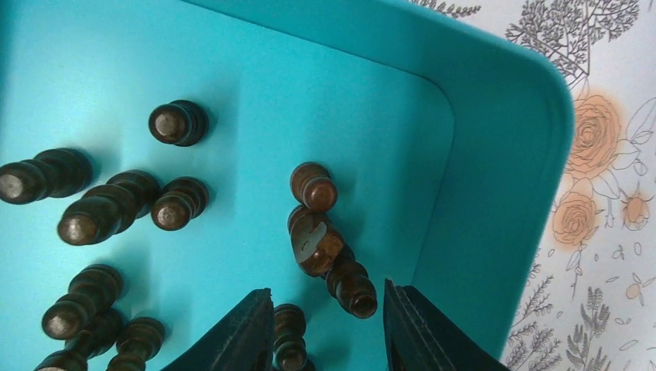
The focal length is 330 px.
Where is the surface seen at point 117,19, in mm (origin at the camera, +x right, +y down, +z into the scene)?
(-68, -54, 106)

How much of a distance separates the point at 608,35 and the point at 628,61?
1.7 cm

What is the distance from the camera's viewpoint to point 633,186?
6.69 inches

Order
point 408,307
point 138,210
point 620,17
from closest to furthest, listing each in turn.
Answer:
point 408,307 → point 138,210 → point 620,17

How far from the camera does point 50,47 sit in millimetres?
104

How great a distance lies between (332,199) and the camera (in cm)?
10.7

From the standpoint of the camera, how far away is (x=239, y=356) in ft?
0.21

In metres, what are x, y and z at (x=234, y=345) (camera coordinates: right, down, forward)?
(-0.018, 0.030, 0.063)

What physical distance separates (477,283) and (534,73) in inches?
2.57

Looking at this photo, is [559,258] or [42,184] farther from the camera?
[559,258]

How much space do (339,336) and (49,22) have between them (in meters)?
0.15

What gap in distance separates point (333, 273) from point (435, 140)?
2.76 inches

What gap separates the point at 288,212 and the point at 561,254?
0.14 meters

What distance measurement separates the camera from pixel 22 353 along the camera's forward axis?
119mm

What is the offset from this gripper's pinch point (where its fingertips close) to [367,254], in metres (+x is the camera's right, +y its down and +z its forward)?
(0.014, -0.006, 0.046)

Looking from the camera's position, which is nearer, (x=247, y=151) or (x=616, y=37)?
(x=247, y=151)

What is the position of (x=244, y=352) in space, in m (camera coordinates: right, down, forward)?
(-0.018, 0.034, 0.069)

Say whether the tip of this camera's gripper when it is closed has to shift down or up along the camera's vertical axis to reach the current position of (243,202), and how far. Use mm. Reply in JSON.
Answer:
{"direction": "up", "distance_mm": 28}

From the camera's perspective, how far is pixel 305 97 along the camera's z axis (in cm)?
12.4

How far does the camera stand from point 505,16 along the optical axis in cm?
13.7

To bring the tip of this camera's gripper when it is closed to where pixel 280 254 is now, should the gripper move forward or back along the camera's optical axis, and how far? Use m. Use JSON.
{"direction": "forward", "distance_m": 0.038}

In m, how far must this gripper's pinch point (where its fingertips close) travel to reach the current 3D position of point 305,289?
0.05

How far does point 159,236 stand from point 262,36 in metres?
0.08

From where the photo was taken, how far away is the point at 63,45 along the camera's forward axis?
10.4 centimetres

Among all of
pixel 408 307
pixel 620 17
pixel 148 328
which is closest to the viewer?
pixel 408 307

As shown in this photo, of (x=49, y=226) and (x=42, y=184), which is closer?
(x=42, y=184)

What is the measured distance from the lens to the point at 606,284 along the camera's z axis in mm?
179
